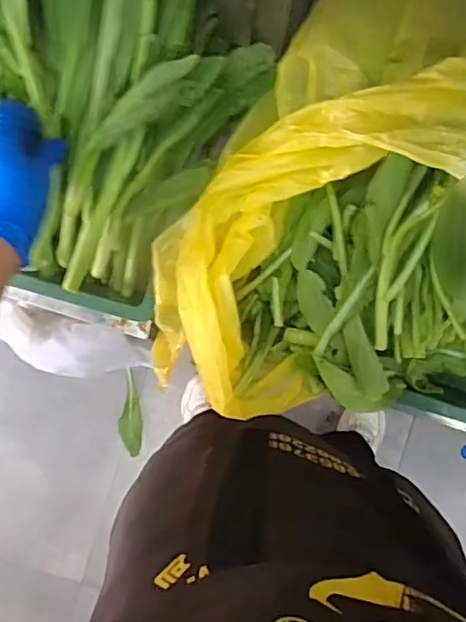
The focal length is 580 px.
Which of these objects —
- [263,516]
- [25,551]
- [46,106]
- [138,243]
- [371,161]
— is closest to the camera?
[263,516]

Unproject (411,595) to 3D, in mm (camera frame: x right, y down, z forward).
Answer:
(92, 146, 299)

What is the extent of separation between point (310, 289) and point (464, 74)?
21.6 centimetres

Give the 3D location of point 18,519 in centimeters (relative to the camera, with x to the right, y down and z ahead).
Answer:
(-42.3, 41.1, 117.8)

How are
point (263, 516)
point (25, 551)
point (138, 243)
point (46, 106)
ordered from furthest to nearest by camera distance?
1. point (25, 551)
2. point (138, 243)
3. point (46, 106)
4. point (263, 516)

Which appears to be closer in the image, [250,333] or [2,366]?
[250,333]

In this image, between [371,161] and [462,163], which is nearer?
[462,163]

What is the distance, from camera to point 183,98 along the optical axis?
458mm

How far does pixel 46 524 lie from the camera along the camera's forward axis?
3.829 ft

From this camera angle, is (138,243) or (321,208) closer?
(321,208)

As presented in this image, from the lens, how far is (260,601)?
0.269 metres

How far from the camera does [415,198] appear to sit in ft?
1.582

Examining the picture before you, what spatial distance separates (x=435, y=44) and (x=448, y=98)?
0.225ft

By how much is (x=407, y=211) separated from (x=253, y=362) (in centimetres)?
19.9

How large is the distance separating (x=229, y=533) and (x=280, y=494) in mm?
68

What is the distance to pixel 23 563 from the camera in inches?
45.19

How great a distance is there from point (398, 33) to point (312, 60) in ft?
0.237

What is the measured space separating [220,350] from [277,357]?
0.069 m

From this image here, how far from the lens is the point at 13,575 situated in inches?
44.93

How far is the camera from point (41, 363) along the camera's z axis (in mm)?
889

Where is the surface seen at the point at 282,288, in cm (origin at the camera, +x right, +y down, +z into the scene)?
(4.7, -2.1, 54.3)

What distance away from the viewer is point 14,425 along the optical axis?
1232 mm

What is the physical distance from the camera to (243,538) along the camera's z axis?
374 millimetres
